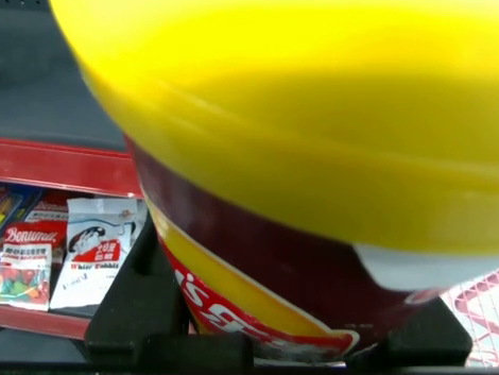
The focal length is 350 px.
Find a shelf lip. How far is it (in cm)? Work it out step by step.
Location: (51, 166)
Edges: (13, 181), (18, 140)
Size in the image = √((18 - 13)² + (181 - 140)²) = 41 px
Real size ≈ 3.9 cm
Distance = focal length · real size / size in the image = 350 · 3.9 / 41 = 33.3 cm
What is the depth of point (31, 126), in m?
0.32
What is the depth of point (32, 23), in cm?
50.1
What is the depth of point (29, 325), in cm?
64.5
